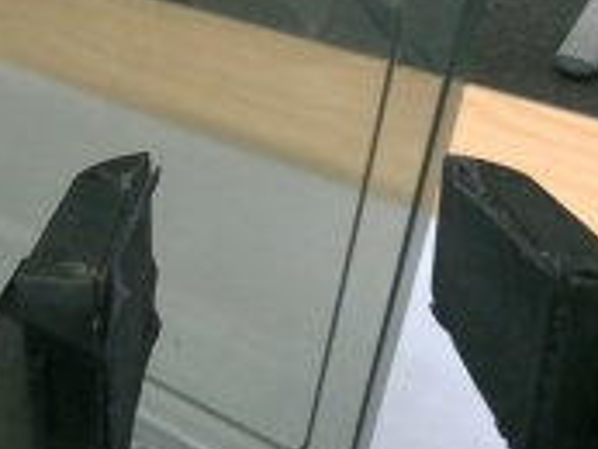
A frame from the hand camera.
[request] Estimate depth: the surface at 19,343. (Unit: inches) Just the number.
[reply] 2.6
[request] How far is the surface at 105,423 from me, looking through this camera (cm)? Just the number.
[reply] 7.4
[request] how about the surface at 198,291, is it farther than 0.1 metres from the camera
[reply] yes
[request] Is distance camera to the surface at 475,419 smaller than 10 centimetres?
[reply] no
